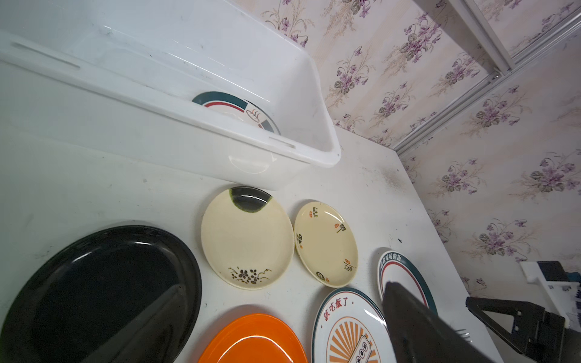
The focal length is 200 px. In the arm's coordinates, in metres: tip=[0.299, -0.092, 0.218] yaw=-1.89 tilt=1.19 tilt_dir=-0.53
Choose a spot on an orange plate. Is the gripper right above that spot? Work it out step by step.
Orange plate: pixel (254, 339)
Spot straight below the gripper: (198, 331)
Error right in the picture: about 0.067 m
Error up in the picture: about -0.006 m
Picture right, in the arm's axes = (cos(yaw), sin(yaw)) = (cos(-1.89), sin(-1.89)) = (-0.314, -0.949)
Picture up, in the arm's axes = (-sin(yaw), cos(yaw)) = (0.949, -0.314)
Move = error right * picture right + error up * picture up = 0.067 * (-0.314, -0.949) + (-0.006) * (0.949, -0.314) = (-0.027, -0.062) m
Target = tip + move = (0.299, -0.092) + (-0.027, -0.062) = (0.272, -0.154) m
Length of the move = sqrt((-0.027)^2 + (-0.062)^2) = 0.068 m
Lined up (within 0.02 m)? 0.068 >= 0.02, so no
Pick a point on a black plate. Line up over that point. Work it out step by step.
Black plate: pixel (94, 283)
Spot straight below the gripper: (198, 331)
Error right in the picture: about -0.112 m
Error up in the picture: about 0.034 m
Picture right, in the arm's axes = (cos(yaw), sin(yaw)) = (cos(-1.89), sin(-1.89)) = (-0.314, -0.949)
Picture up, in the arm's axes = (-sin(yaw), cos(yaw)) = (0.949, -0.314)
Move = error right * picture right + error up * picture up = -0.112 * (-0.314, -0.949) + 0.034 * (0.949, -0.314) = (0.067, 0.096) m
Target = tip + move = (0.299, -0.092) + (0.067, 0.096) = (0.366, 0.004) m
Length of the move = sqrt(0.067^2 + 0.096^2) = 0.117 m
Lined up to begin with (within 0.02 m)? 0.117 >= 0.02, so no
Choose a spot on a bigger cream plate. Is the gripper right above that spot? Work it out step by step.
Bigger cream plate: pixel (248, 242)
Spot straight below the gripper: (198, 331)
Error right in the picture: about 0.047 m
Error up in the picture: about 0.108 m
Picture right, in the arm's axes = (cos(yaw), sin(yaw)) = (cos(-1.89), sin(-1.89)) = (-0.314, -0.949)
Picture up, in the arm's axes = (-sin(yaw), cos(yaw)) = (0.949, -0.314)
Move = error right * picture right + error up * picture up = 0.047 * (-0.314, -0.949) + 0.108 * (0.949, -0.314) = (0.088, -0.079) m
Target = tip + move = (0.299, -0.092) + (0.088, -0.079) = (0.387, -0.171) m
Length of the move = sqrt(0.088^2 + (-0.079)^2) = 0.118 m
Lined up (within 0.02 m)? 0.118 >= 0.02, so no
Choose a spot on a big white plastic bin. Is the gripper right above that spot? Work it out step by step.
Big white plastic bin: pixel (163, 135)
Spot straight below the gripper: (198, 331)
Error right in the picture: about -0.100 m
Error up in the picture: about 0.171 m
Picture right, in the arm's axes = (cos(yaw), sin(yaw)) = (cos(-1.89), sin(-1.89)) = (-0.314, -0.949)
Picture up, in the arm's axes = (-sin(yaw), cos(yaw)) = (0.949, -0.314)
Move = error right * picture right + error up * picture up = -0.100 * (-0.314, -0.949) + 0.171 * (0.949, -0.314) = (0.194, 0.041) m
Target = tip + move = (0.299, -0.092) + (0.194, 0.041) = (0.493, -0.051) m
Length of the move = sqrt(0.194^2 + 0.041^2) = 0.198 m
Lined up (within 0.02 m)? 0.198 >= 0.02, so no
